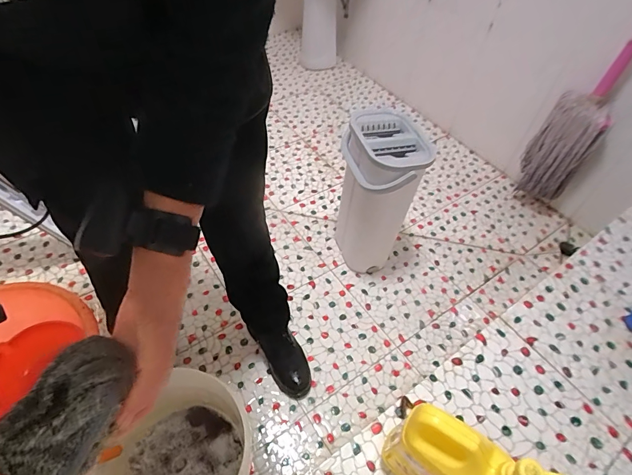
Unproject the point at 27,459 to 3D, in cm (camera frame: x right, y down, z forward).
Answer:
(-21.8, 16.7, 28.2)

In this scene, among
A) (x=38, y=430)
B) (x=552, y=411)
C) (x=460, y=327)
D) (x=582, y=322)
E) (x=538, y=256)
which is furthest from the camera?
(x=538, y=256)

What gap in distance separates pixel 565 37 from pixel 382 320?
0.970 m

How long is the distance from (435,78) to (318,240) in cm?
97.6

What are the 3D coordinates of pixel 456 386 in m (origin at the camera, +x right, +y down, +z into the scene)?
(0.276, 0.293, 0.736)

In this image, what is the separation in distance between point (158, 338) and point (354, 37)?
5.876ft

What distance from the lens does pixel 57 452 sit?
0.953 ft

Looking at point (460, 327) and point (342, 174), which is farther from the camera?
point (342, 174)

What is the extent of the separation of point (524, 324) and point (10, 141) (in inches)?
37.62

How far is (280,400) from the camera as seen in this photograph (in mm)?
900

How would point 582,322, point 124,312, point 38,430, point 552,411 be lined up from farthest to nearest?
point 582,322 → point 552,411 → point 124,312 → point 38,430

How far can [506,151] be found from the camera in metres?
1.390

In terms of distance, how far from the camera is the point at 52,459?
28.7 cm

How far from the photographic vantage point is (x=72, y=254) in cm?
109.9

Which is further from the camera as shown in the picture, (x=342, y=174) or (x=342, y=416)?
(x=342, y=174)

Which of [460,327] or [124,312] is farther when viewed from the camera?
[460,327]

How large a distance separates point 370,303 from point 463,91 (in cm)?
102.5

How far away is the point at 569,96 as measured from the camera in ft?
3.500

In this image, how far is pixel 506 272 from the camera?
121.2 cm

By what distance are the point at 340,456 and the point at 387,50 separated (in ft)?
5.313

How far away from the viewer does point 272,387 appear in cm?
91.7

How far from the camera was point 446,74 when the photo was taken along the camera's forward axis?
63.38 inches

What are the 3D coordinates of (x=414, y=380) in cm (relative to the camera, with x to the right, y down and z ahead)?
(25.2, 36.4, 95.6)
